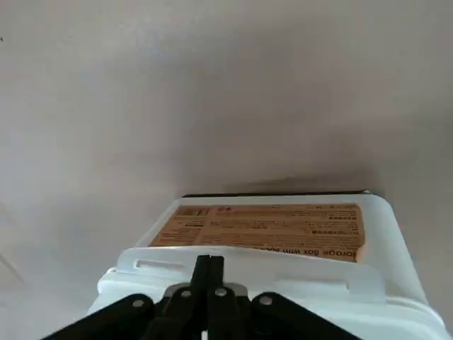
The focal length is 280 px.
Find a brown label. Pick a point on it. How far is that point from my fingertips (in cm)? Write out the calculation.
Where the fingertips would meet: pixel (212, 267), depth ≈ 15.6 cm
Brown label: pixel (321, 230), depth ≈ 18.8 cm
Ahead = object depth - fingertip depth = 18.8 - 15.6 = 3.2 cm
Right of the fingertips ≈ 7.3 cm
Down from the fingertips ≈ -1.4 cm
Distance = √(ahead² + right² + down²) = √(3.2² + 7.3² + (-1.4)²) = 8.1 cm
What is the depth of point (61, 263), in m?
0.459
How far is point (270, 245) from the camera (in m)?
0.184
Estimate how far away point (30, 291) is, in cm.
57.1
